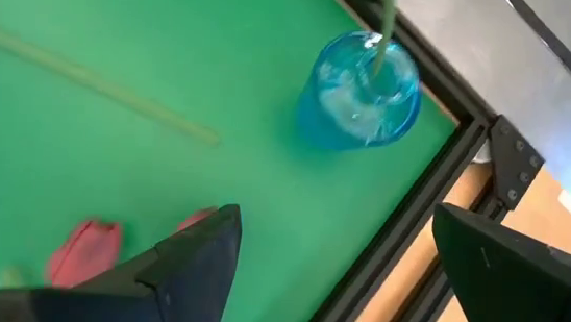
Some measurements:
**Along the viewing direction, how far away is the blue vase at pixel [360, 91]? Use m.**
0.199 metres

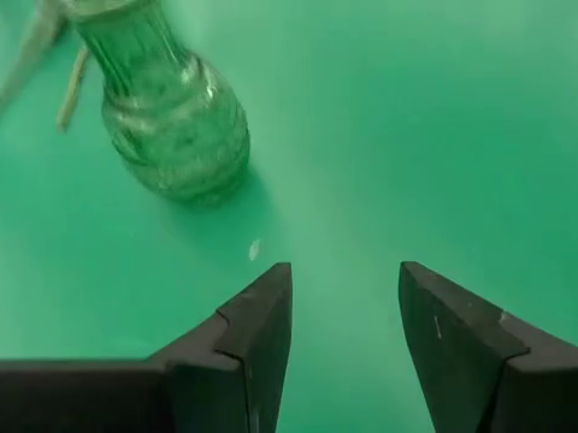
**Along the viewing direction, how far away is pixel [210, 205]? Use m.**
0.249 metres

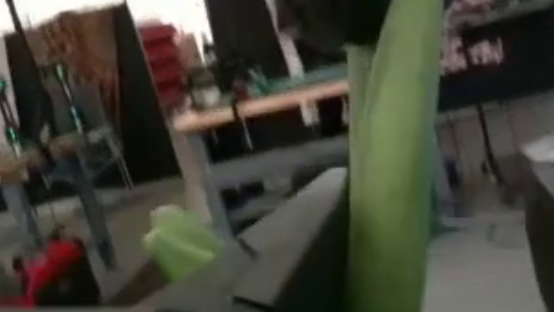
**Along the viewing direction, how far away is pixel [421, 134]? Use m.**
0.091 metres

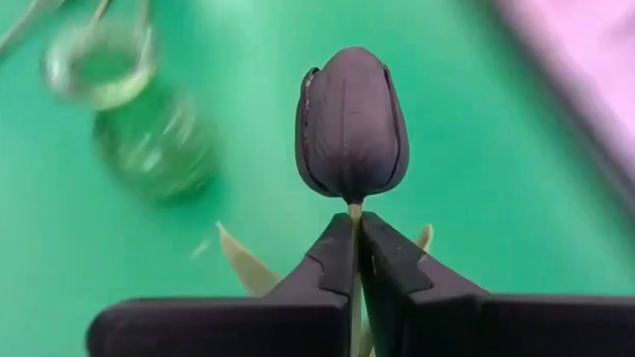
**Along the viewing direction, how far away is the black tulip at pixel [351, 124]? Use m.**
0.101 metres

